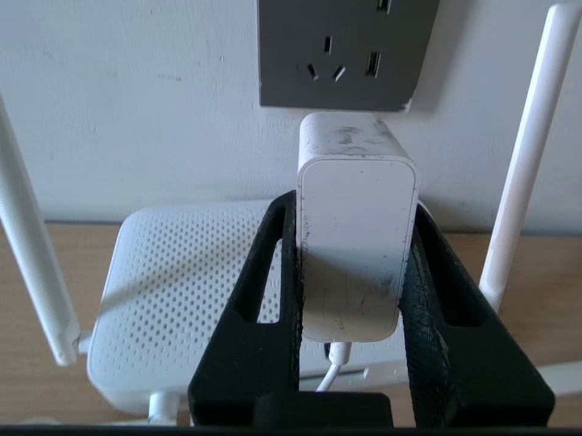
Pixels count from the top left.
(1) Taking 4 inches as the threshold, is the wall socket seen at x=342, y=55 beyond it from the camera? Write 1 for yes and 0 for no.
Solution: 1
(2) Please identify which of point x=73, y=49 and the upright antenna seen at x=524, y=152 is nearest the camera.
Solution: the upright antenna seen at x=524, y=152
(3) Tell me how far into the scene the adapter seen at x=356, y=236 sits, measured from the camera. No need to be exact.
Solution: 4 inches
(4) Which has more distance from the camera: point x=79, y=95 or point x=345, y=282?
Solution: point x=79, y=95
